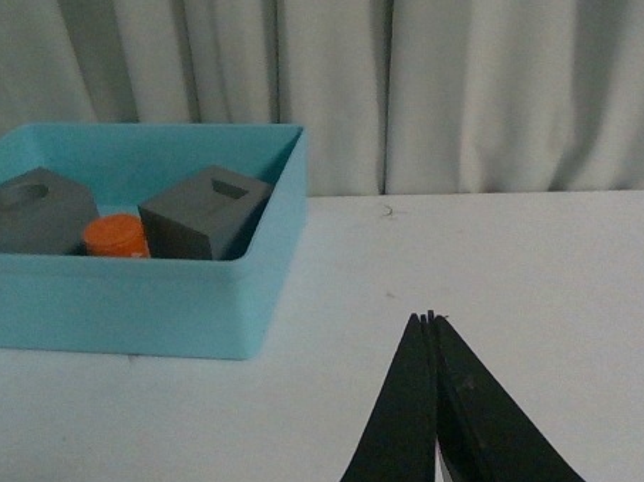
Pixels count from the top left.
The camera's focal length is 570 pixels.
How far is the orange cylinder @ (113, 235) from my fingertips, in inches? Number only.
16.4

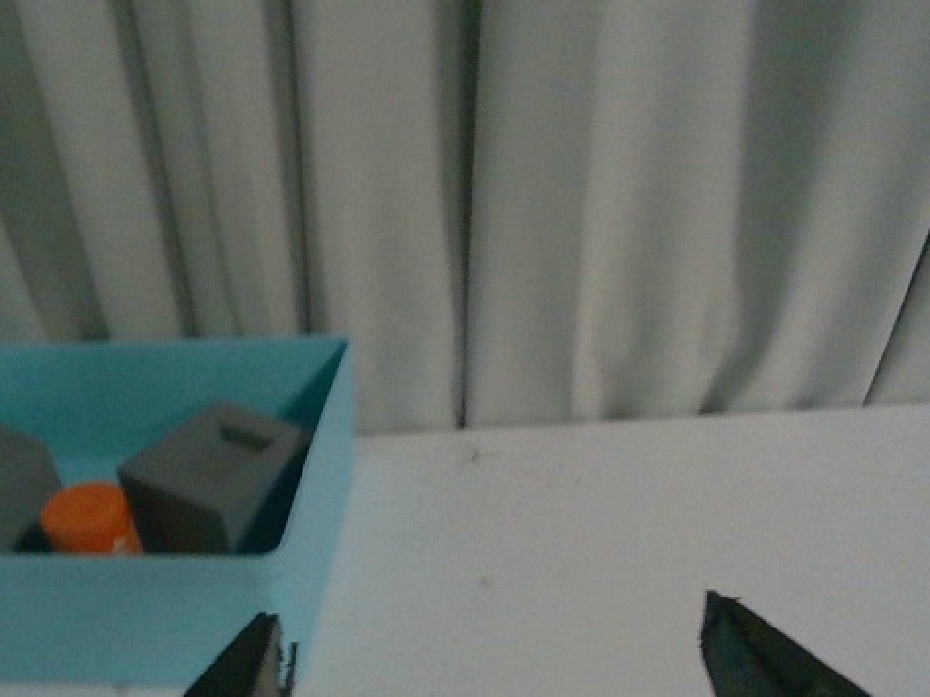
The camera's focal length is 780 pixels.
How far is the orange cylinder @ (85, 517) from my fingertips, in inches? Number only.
15.3

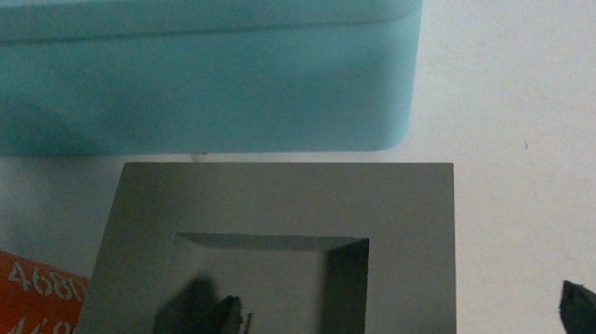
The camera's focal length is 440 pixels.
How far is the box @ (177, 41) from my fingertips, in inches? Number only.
3.8

